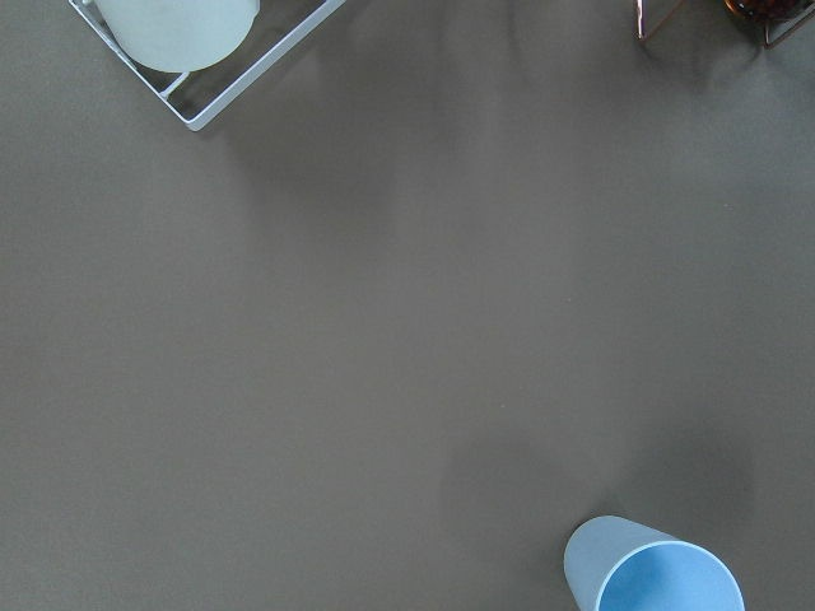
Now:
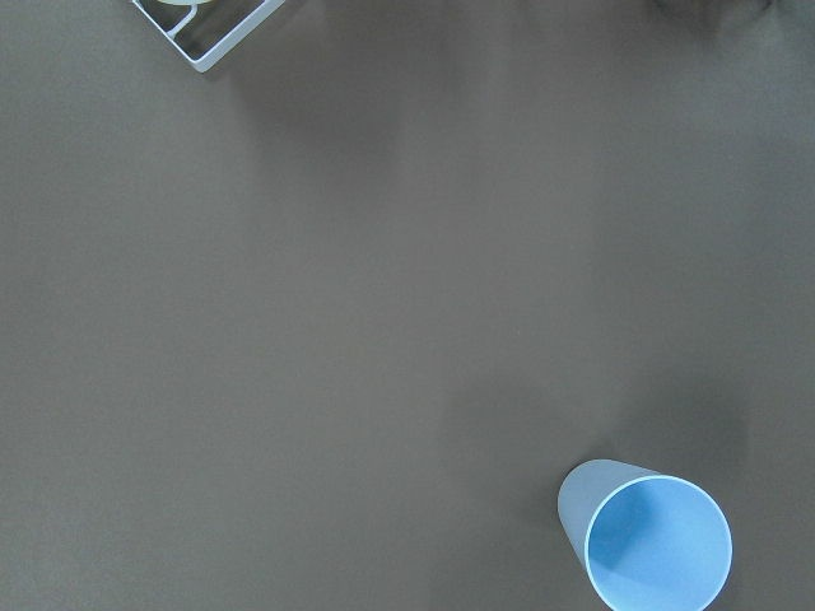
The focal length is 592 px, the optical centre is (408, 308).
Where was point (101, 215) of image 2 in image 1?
[93, 277]
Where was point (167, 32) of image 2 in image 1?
[160, 93]
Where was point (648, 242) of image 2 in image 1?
[647, 293]
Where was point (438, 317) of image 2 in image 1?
[437, 373]
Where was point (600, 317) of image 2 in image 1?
[601, 370]
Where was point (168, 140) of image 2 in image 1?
[161, 200]
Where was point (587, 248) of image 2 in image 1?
[586, 300]
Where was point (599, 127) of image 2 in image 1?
[594, 179]
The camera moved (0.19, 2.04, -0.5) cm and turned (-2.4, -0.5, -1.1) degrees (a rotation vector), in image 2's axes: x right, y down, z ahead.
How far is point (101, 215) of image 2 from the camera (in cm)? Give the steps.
Match in image 1: (93, 277)
Lens distortion: small
With the camera's turn undone = (93, 277) rotated by (2.4, 0.5, 1.1) degrees = (99, 246)
Disparity in y = 246 - 215 = 31 px
Pixels from centre = 246 - 308 = -62 px
Depth = (focal length * move down - pixels from centre * move ahead) / disparity = (592 * 2.04 - (-62) * (-0.5)) / 31 = (1207.68 - 31) / 31 = 1176.68 / 31 = 38.0 cm
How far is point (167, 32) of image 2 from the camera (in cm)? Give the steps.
Match in image 1: (160, 93)
Lens distortion: small
With the camera's turn undone = (160, 93) rotated by (2.4, 0.5, 1.1) degrees = (166, 61)
Disparity in y = 61 - 32 = 29 px
Pixels from centre = 61 - 308 = -247 px
Depth = (focal length * move down - pixels from centre * move ahead) / disparity = (592 * 2.04 - (-247) * (-0.5)) / 29 = (1207.68 - 123.5) / 29 = 1084.18 / 29 = 37.4 cm
